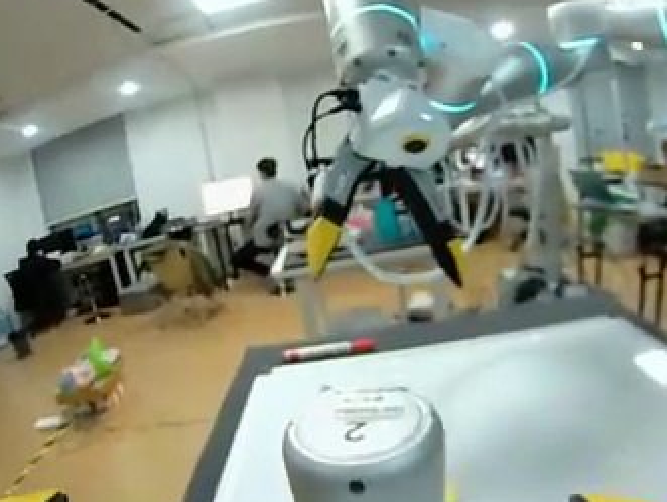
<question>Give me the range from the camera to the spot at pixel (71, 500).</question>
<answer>roughly 134cm</answer>
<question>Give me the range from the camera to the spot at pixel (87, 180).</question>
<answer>roughly 475cm</answer>
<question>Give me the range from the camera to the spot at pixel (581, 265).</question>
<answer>roughly 235cm</answer>
